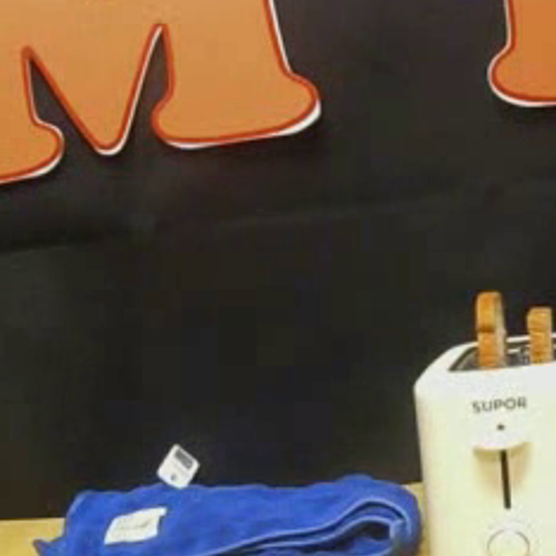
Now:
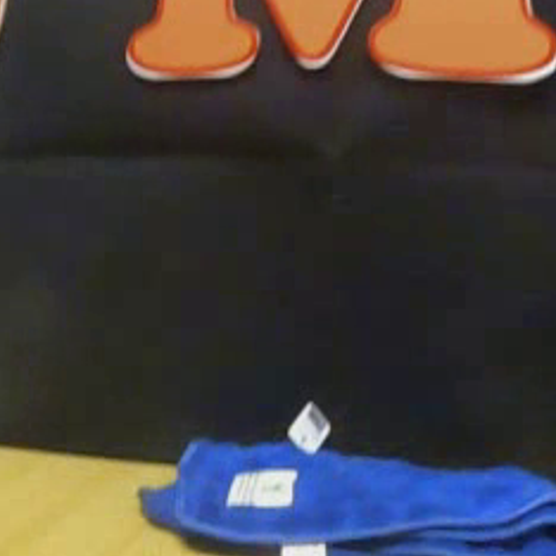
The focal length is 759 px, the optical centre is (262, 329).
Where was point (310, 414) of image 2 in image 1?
[177, 454]
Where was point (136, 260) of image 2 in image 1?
[1, 345]
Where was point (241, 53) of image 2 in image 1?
[48, 152]
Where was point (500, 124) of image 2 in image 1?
[285, 171]
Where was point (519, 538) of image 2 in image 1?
[342, 539]
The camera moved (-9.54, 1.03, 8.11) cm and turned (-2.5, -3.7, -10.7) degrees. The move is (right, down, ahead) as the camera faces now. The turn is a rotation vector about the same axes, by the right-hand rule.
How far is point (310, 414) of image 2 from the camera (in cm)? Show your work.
In image 1: (177, 454)
Lens distortion: too large to triangulate
Depth by eye ≈ 61.7 cm
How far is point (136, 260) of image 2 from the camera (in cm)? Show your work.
In image 1: (1, 345)
Lens distortion: too large to triangulate
Depth by eye ≈ 63.2 cm
